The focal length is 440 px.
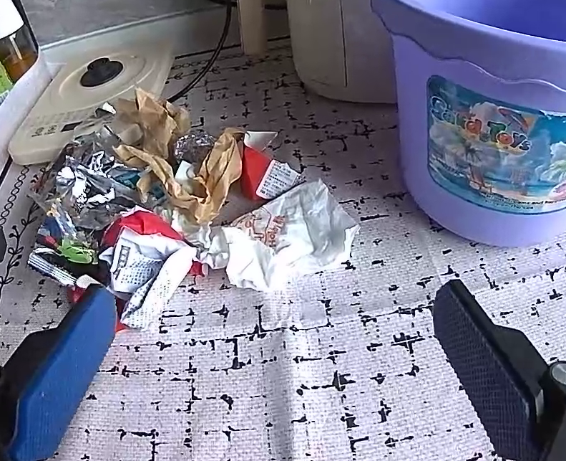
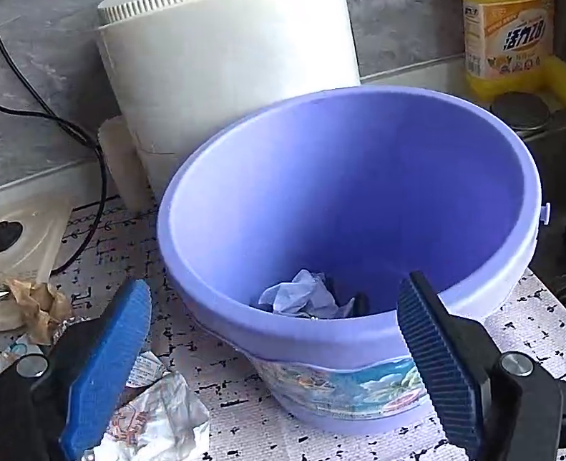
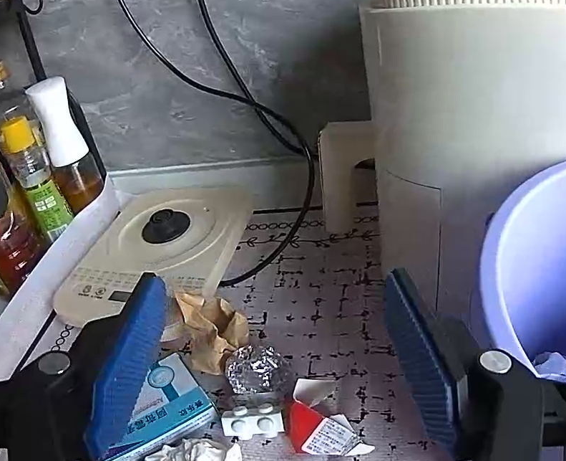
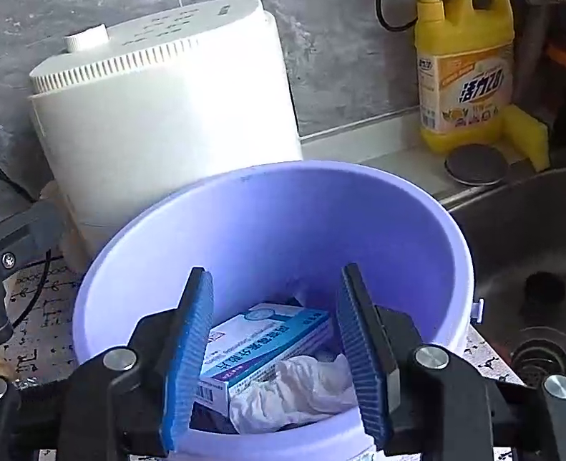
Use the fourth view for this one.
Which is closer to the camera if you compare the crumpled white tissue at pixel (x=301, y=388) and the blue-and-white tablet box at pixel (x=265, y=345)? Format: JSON {"answer": "crumpled white tissue"}
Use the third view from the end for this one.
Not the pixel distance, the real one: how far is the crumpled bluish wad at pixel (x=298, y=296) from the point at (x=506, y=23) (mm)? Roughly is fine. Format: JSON {"answer_mm": 432}
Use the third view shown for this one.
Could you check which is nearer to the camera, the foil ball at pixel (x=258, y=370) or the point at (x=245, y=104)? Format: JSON {"answer": "foil ball at pixel (x=258, y=370)"}
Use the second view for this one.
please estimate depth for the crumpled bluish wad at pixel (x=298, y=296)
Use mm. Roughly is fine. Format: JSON {"answer_mm": 307}
